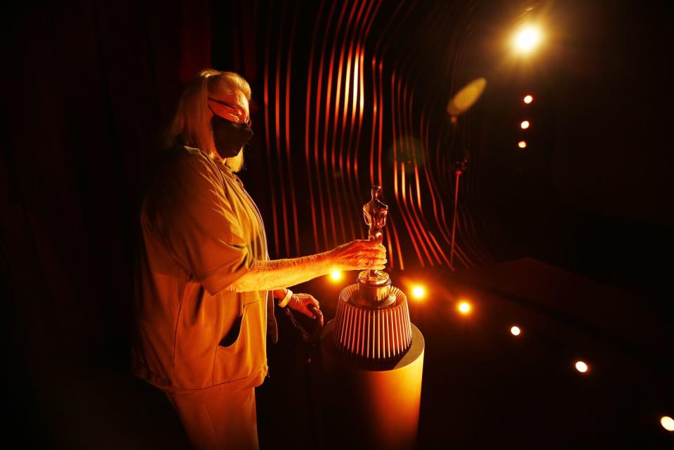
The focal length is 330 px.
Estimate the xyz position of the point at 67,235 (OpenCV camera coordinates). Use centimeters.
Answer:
(-156, 6, 190)

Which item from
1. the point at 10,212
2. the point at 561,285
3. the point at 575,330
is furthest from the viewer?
the point at 561,285

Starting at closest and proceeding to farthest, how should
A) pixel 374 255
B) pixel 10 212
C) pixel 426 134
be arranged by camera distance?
pixel 374 255, pixel 10 212, pixel 426 134

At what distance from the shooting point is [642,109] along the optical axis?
3641 millimetres

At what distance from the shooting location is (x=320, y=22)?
2365 millimetres

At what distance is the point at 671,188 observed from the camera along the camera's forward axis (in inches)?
137

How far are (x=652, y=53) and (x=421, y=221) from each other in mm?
3034

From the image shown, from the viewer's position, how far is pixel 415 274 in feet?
8.93

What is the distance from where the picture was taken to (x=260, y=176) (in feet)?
7.69

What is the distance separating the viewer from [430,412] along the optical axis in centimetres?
214

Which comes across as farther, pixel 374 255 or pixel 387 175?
pixel 387 175

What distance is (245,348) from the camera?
1.34 metres

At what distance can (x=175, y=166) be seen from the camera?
1102mm

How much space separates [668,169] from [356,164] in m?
3.41

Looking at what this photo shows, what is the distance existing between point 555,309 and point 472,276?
0.65m

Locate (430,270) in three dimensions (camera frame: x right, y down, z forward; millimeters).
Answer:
(809, 391, 2834)

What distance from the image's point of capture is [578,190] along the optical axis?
14.0 ft

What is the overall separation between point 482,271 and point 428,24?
7.39 feet

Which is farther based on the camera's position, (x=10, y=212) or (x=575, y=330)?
(x=575, y=330)

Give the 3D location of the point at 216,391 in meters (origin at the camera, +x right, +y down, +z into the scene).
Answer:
(-0.48, 0.67, 1.32)

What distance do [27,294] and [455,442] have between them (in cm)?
258

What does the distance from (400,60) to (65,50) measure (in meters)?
2.46

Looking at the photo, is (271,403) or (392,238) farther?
(392,238)
